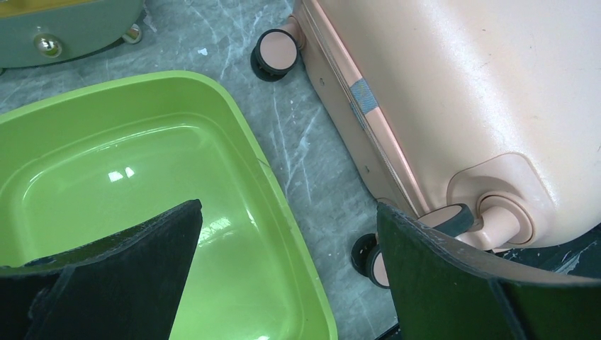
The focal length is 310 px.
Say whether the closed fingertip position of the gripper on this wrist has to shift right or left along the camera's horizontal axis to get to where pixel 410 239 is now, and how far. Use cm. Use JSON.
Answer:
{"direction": "right", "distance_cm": 4.4}

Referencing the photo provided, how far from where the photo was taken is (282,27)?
38.9 cm

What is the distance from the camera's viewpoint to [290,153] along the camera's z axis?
40.6 centimetres

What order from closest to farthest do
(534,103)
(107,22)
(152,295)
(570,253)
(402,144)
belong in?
(152,295) → (534,103) → (402,144) → (107,22) → (570,253)

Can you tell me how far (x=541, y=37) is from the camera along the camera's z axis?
22.6 centimetres

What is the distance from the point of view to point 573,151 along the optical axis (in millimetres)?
209

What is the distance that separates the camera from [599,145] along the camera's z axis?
213 millimetres

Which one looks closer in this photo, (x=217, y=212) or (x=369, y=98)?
(x=369, y=98)

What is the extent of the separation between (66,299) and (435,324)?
0.092 meters

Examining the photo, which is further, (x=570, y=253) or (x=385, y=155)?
(x=570, y=253)

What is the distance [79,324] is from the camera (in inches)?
2.68

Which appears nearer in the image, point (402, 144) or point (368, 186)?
point (402, 144)

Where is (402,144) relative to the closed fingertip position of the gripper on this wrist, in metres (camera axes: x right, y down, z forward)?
(0.101, -0.043, 0.133)

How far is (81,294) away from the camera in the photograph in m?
0.068

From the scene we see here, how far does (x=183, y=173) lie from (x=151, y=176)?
0.036 metres

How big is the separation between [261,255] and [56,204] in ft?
0.772

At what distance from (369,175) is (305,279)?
0.142 meters

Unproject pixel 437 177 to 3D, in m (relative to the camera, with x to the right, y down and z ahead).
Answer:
(0.117, 0.005, 0.258)

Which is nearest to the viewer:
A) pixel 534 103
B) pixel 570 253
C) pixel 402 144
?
pixel 534 103

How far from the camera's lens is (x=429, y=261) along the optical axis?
0.090 m

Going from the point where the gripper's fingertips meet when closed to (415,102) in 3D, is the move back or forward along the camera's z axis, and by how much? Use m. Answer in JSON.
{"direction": "forward", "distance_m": 0.101}

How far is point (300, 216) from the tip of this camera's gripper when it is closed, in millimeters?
245

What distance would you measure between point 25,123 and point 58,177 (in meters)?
0.079

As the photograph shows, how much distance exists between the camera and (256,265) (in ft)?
1.203

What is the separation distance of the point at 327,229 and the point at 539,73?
26.7 cm

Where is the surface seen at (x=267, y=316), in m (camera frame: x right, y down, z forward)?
(-0.038, 0.169, 0.357)

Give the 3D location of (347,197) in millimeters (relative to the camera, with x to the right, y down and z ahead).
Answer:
(64, 35, 410)
